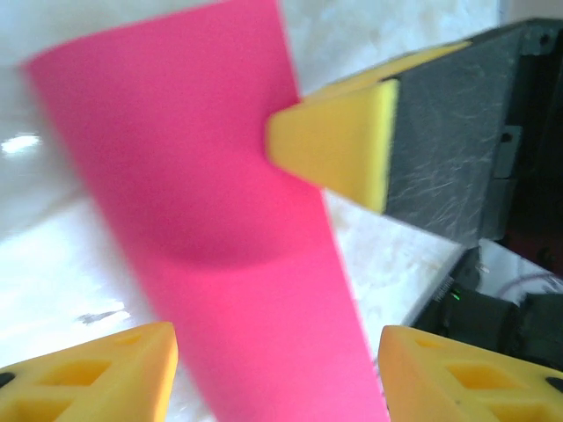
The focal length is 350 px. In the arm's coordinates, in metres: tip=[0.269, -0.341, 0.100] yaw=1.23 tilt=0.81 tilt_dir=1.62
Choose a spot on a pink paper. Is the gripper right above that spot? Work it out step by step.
Pink paper: pixel (194, 215)
Going straight down, the gripper lands at: (165, 277)
Error right in the image ≈ 0.007 m
Error up in the image ≈ 0.027 m
Image right, in the arm's axes = (cos(yaw), sin(yaw)) = (cos(1.23), sin(1.23)) = (0.334, 0.942)
Image up, in the arm's axes = (-sin(yaw), cos(yaw)) = (-0.942, 0.334)
Move = error right × image right + error up × image up = 0.007 × (0.334, 0.942) + 0.027 × (-0.942, 0.334) = (-0.023, 0.016) m
Goal = tip + move = (0.269, -0.341) + (-0.023, 0.016) = (0.246, -0.325) m
Distance to move = √((-0.023)² + 0.016²) = 0.028 m
Lined up (within 0.02 m)? 0.028 ≥ 0.02, so no
